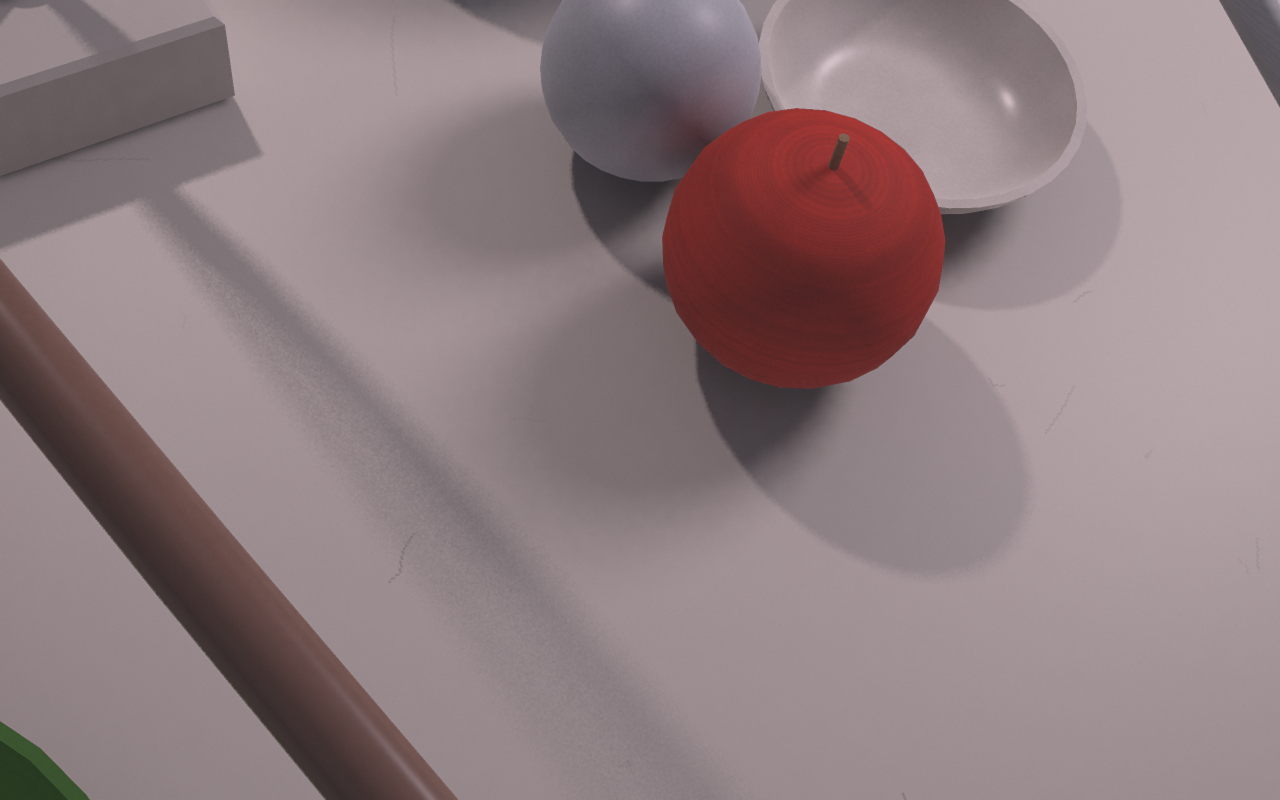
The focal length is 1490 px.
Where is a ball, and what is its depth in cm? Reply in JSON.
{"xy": [648, 80], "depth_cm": 37.9}
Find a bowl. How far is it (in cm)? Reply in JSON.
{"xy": [937, 87], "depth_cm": 45.6}
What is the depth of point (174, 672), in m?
0.34
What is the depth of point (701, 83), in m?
0.38
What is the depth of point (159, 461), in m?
0.13
